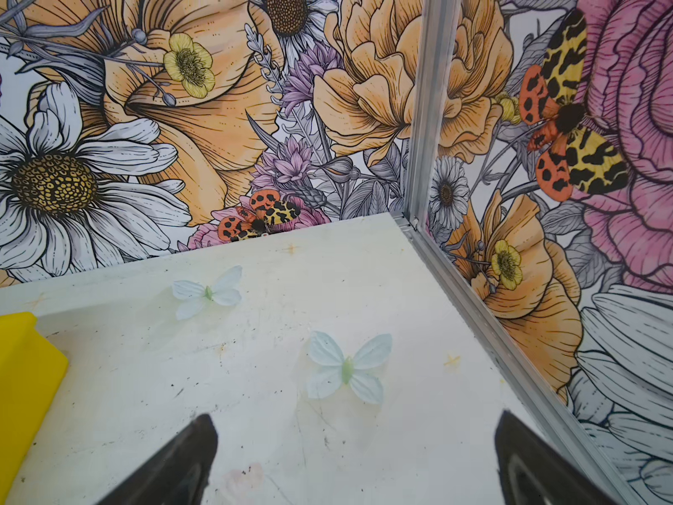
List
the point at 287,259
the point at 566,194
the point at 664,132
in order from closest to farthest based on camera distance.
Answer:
1. the point at 664,132
2. the point at 566,194
3. the point at 287,259

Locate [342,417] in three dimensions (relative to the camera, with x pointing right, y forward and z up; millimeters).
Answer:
(7, 289, -162)

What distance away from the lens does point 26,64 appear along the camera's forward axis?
365 millimetres

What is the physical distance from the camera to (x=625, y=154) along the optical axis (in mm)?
225

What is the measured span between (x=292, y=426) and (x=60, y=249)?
1.593 ft

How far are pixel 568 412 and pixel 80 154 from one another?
28.14 inches

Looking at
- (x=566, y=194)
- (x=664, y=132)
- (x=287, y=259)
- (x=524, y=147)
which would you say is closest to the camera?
(x=664, y=132)

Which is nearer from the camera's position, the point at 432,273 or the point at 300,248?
the point at 432,273

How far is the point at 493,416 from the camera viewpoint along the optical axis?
275 millimetres

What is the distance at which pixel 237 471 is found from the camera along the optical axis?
0.26 metres

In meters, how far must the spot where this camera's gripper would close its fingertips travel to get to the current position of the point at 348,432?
0.22

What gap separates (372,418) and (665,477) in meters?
0.27

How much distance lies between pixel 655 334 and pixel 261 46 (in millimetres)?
529

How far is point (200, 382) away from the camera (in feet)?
1.09

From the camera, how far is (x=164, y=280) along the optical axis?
1.526ft

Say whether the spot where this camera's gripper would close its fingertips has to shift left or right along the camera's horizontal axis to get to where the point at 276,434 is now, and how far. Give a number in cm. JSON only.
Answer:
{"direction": "left", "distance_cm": 6.4}

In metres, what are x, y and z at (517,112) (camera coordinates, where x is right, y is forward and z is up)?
(0.214, 0.324, 0.153)

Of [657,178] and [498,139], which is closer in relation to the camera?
[657,178]

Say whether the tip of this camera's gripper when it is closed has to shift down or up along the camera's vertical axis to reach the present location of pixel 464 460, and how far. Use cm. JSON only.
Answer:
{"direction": "down", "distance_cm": 12.8}

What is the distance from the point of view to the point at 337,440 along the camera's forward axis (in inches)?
10.71

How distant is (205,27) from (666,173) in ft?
1.63

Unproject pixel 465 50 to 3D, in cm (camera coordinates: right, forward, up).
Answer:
(18.1, 39.2, 26.1)

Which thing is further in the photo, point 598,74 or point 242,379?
point 242,379

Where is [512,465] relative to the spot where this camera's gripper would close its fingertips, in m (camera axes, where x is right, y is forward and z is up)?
(0.046, -0.016, -0.003)

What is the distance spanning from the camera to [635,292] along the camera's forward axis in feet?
0.76

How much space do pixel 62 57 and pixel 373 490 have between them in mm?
560

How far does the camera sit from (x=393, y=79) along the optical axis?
464mm
